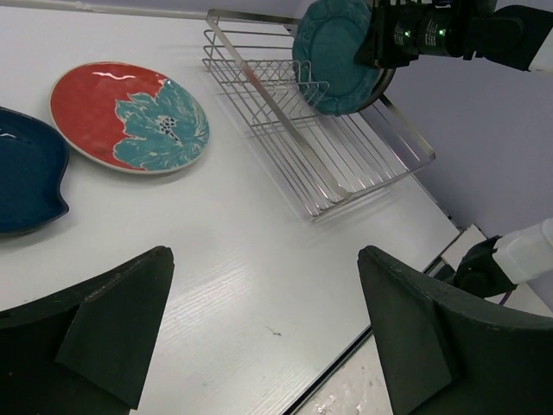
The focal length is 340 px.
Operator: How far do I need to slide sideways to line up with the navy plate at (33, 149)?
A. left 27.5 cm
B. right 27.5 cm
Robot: A. left 27.5 cm
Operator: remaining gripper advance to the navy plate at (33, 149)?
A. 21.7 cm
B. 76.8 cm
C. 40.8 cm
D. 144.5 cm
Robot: A. 21.7 cm
